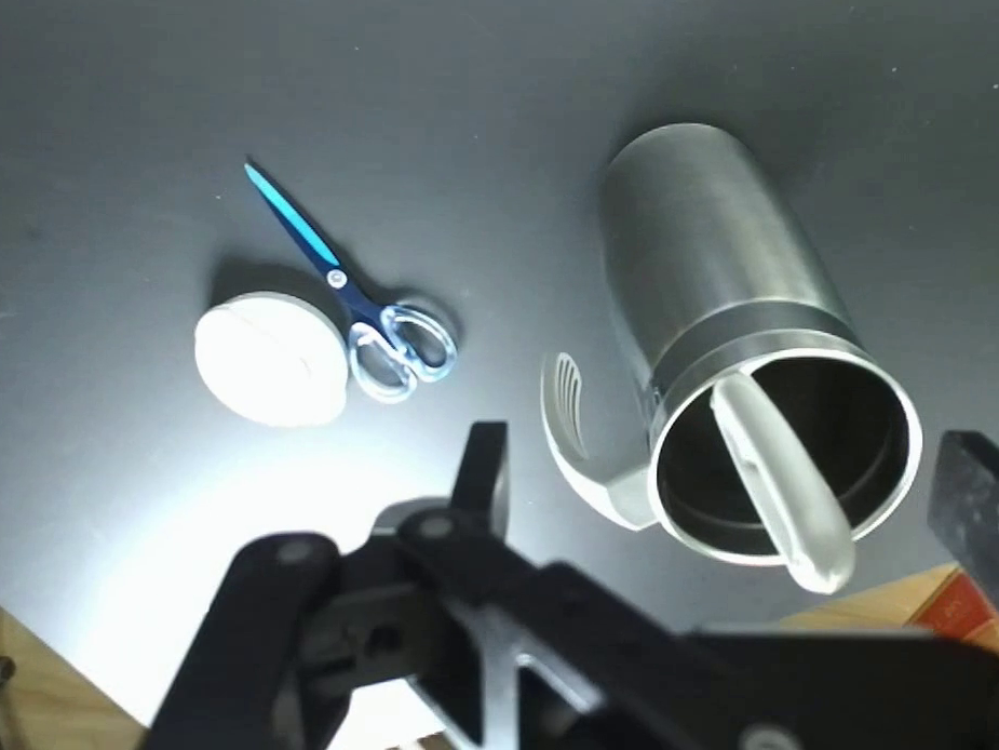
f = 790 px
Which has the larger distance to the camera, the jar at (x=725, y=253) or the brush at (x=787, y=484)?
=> Looks like the jar.
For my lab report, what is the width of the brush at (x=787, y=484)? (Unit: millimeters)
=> Around 18 mm across.
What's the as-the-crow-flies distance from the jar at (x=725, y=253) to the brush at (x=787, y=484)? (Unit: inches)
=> Looks like 4.9 in.
